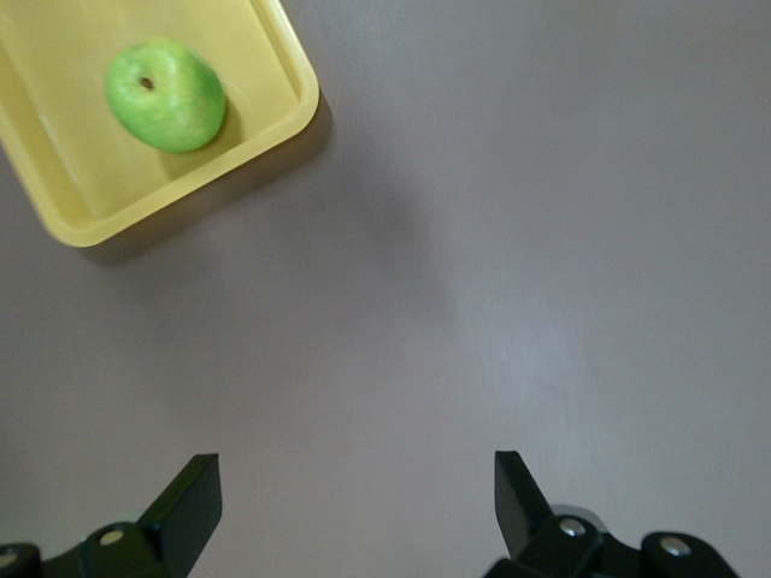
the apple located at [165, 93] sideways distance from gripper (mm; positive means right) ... -144
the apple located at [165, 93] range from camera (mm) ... 325
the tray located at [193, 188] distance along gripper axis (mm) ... 227
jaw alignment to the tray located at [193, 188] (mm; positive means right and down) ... (-144, -117)
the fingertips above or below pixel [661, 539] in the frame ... above
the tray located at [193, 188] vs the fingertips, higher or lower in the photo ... higher
